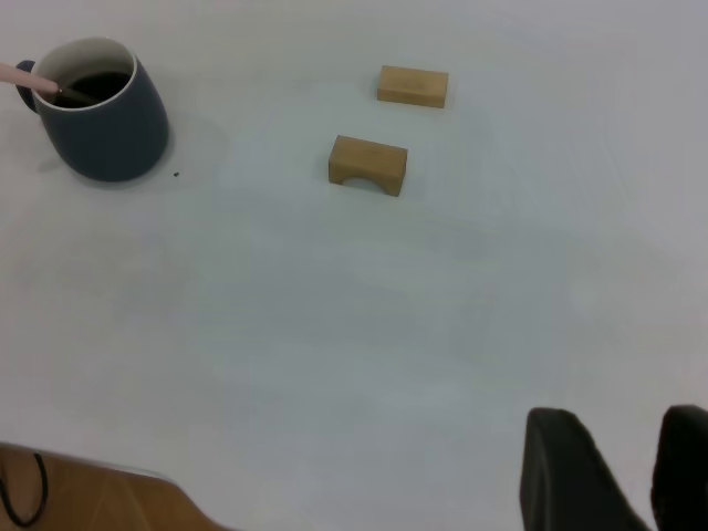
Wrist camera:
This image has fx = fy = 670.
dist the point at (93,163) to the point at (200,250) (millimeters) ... 105
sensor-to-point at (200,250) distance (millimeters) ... 518
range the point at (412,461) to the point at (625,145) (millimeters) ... 328
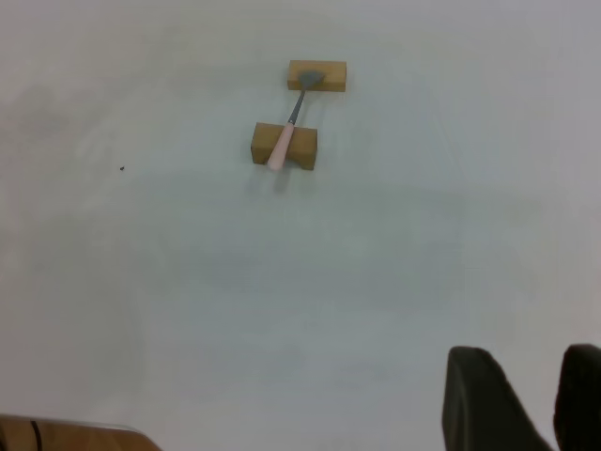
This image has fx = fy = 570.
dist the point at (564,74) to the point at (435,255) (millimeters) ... 259
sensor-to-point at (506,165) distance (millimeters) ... 546
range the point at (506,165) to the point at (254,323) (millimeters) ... 282
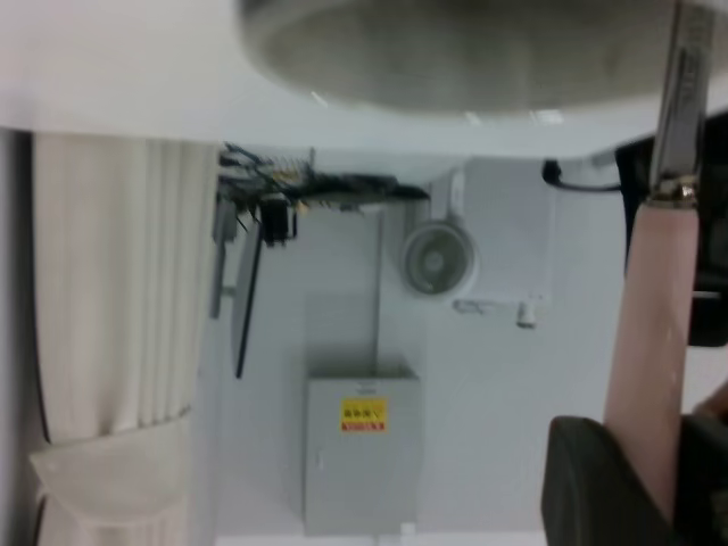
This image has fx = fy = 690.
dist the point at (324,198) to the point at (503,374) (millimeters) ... 1730
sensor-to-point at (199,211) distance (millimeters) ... 804
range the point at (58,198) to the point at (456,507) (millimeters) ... 2961
